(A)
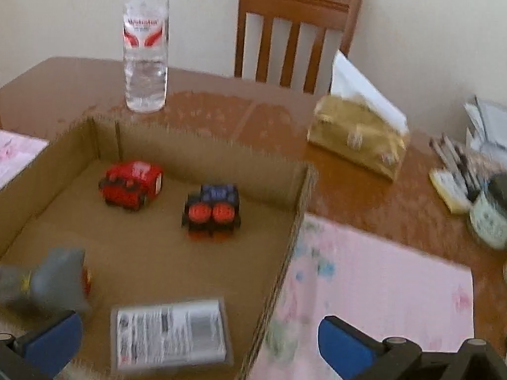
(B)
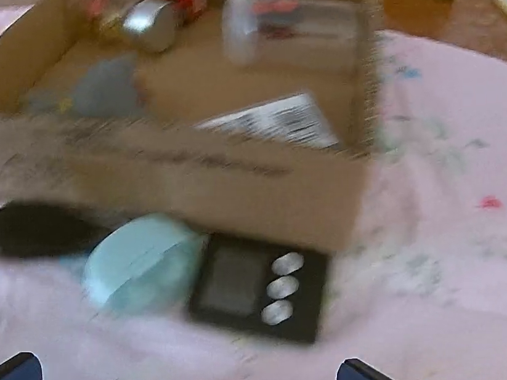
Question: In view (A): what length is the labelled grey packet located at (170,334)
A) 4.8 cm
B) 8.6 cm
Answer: B

